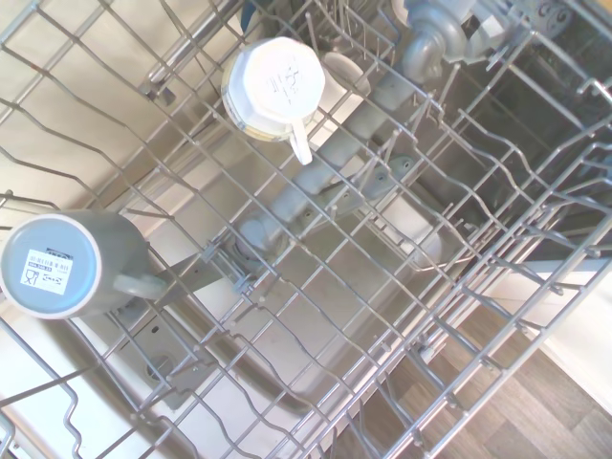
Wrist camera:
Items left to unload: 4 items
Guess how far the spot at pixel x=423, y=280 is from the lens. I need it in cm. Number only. 80.6
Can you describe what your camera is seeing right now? I'm looking down into an open dishwasher with a mostly empty grey wire rack. Two upside-down cups sit in the rack, one at the left with a blue base and a white one near the top. A wood-look floor shows at the bottom right.
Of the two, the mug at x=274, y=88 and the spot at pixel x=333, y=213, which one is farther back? spot at pixel x=333, y=213
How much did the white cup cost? I can't tell that from the photo.
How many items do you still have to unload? 4 items.
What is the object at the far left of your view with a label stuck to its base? An upside-down mug.
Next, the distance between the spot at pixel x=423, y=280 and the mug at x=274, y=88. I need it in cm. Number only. 46.3
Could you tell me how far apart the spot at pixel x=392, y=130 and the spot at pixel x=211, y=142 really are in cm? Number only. 40.2
